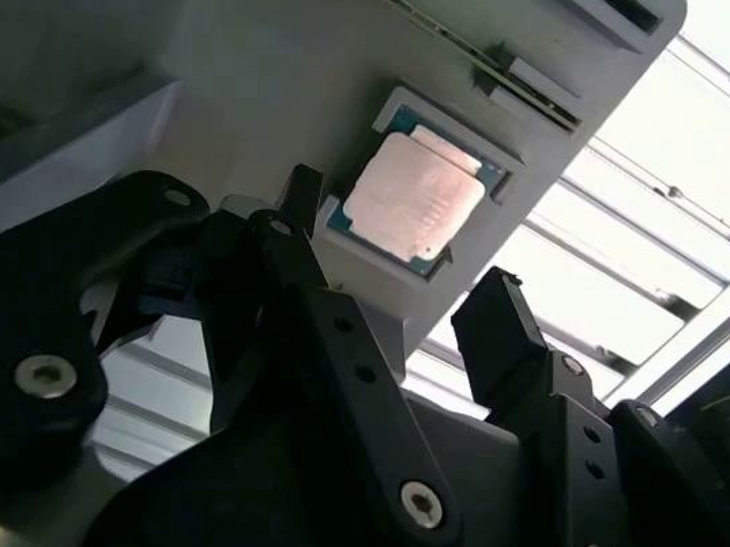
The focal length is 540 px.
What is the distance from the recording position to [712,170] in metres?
0.217

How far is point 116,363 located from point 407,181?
17.9 cm

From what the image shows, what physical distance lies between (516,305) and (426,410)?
0.188ft

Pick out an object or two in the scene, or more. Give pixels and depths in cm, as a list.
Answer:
- cpu (413,196): 20.1 cm

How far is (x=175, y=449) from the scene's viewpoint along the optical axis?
30.4 cm

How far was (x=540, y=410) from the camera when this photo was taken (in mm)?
103

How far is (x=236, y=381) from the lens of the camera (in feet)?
0.325

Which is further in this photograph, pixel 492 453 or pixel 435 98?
pixel 435 98

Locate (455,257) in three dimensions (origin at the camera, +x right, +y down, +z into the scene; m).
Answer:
(0.038, -0.007, 0.229)

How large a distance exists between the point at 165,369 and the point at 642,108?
0.810ft

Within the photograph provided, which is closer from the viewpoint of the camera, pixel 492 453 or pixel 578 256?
pixel 492 453

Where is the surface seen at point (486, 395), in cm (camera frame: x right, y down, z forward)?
(2.9, 2.9, 12.7)

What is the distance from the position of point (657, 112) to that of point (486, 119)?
6.8 centimetres

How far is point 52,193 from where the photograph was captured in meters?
0.132

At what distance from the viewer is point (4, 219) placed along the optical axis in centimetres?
11.1

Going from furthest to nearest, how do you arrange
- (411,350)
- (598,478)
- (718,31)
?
(411,350) → (718,31) → (598,478)

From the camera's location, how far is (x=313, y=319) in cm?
8.4

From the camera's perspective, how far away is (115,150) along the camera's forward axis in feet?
0.552
